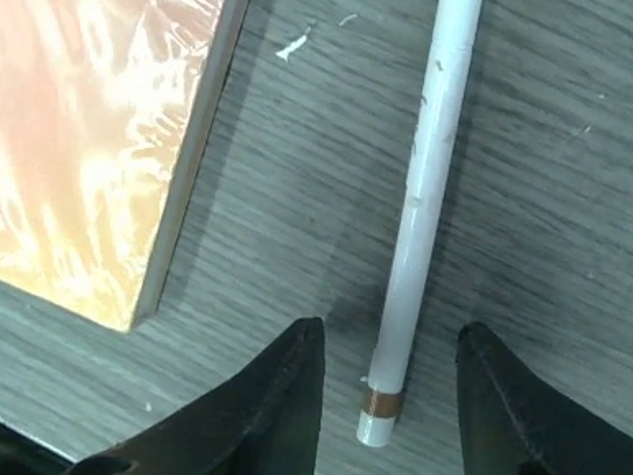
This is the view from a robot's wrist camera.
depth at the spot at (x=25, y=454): 0.188 meters
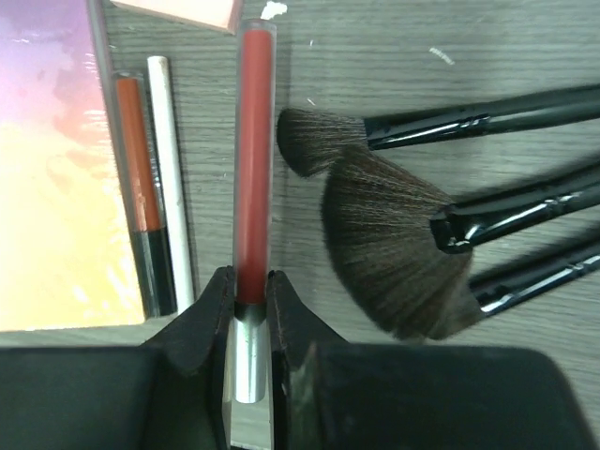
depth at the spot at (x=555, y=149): 0.152 meters
